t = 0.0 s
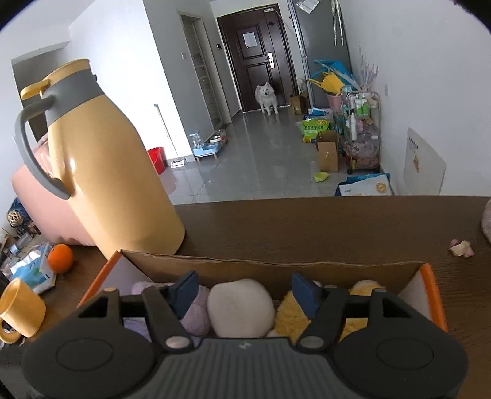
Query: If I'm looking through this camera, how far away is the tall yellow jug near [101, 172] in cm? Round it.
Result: about 22 cm
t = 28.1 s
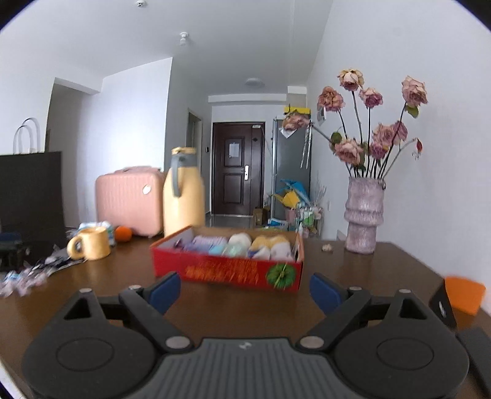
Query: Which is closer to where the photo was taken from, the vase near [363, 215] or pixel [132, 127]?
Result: the vase near [363, 215]
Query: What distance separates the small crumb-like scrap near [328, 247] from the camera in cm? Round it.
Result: about 70 cm
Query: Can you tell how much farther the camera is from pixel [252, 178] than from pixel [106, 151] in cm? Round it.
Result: about 206 cm
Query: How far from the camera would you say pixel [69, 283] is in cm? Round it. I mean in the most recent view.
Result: about 39 cm
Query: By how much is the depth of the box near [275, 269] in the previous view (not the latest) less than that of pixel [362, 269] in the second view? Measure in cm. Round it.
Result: 35 cm
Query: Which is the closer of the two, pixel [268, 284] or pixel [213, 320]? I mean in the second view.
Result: pixel [213, 320]
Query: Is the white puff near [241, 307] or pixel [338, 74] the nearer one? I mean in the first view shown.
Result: the white puff near [241, 307]
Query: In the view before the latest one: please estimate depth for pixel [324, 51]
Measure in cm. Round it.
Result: about 189 cm
